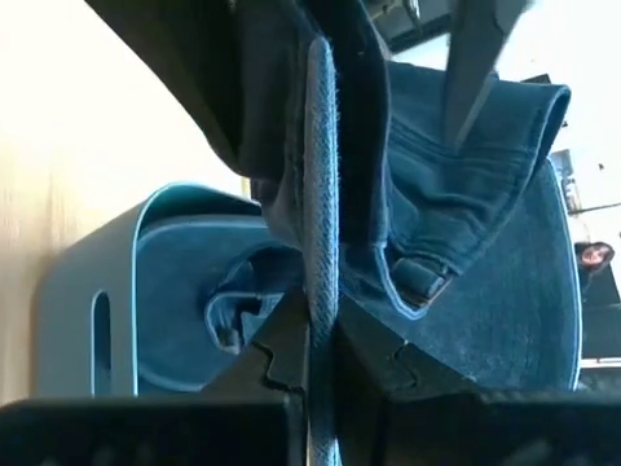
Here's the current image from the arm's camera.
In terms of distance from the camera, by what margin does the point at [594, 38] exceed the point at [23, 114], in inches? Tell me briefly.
134.2 inches farther.
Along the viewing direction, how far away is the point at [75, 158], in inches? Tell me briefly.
It's about 12.0 inches away.
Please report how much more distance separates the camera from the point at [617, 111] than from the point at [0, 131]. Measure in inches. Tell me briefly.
Around 130.8 inches, I think.
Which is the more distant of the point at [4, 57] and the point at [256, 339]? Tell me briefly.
My answer is the point at [4, 57].
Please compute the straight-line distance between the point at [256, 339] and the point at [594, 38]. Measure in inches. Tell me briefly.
It comes to 182.2 inches.
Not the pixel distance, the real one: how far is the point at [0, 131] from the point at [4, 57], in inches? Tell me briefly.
About 2.2 inches.
